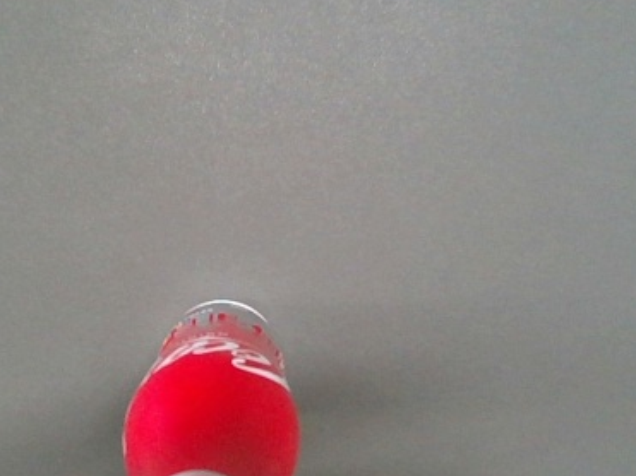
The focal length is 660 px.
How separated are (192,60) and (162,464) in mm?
189

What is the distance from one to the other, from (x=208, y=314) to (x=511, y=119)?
157mm

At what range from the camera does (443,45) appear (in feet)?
0.974

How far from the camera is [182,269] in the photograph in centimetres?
28.7

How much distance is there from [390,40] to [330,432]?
0.175 meters

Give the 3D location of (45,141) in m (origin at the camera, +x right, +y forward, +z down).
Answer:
(-0.117, 0.278, -0.042)

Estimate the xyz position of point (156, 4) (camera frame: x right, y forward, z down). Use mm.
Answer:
(-69, 282, -99)

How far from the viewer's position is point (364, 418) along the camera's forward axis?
29.9 cm

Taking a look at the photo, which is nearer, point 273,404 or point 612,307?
point 273,404

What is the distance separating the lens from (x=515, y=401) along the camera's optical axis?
1.006 feet

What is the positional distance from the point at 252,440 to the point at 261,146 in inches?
6.37

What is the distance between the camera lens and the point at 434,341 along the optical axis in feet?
0.987

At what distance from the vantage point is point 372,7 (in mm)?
293

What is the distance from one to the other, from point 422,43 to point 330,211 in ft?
0.269

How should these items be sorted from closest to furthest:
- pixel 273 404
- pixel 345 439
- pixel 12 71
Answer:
pixel 273 404, pixel 12 71, pixel 345 439

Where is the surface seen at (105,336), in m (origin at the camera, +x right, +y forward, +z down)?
(-0.094, 0.283, 0.044)

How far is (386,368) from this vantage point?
29.9 cm

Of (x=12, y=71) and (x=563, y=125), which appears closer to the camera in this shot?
(x=12, y=71)

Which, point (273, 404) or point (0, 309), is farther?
point (0, 309)

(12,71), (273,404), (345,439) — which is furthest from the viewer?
(345,439)

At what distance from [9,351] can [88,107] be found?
0.371 ft

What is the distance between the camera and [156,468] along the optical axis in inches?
5.85

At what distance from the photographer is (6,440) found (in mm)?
279
